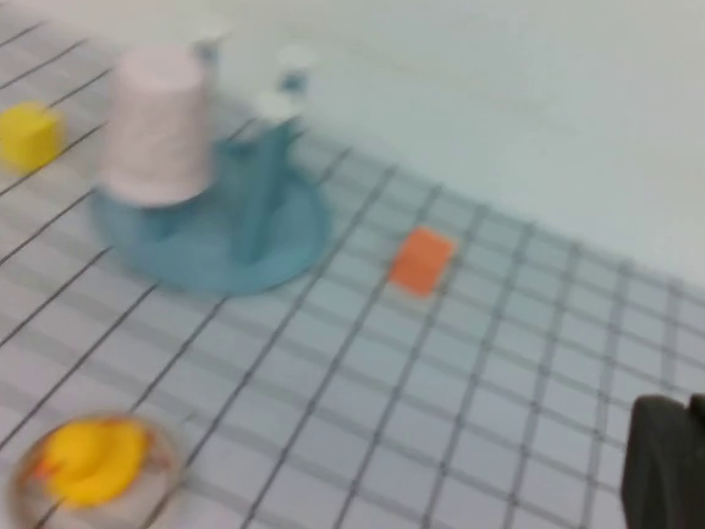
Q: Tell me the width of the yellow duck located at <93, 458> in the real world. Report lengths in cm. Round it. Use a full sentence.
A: Width-wise, the yellow duck located at <93, 458> comes in at 5 cm.
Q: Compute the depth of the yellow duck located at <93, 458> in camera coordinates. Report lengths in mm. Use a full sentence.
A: In this image, the depth of the yellow duck located at <93, 458> is roughly 391 mm.
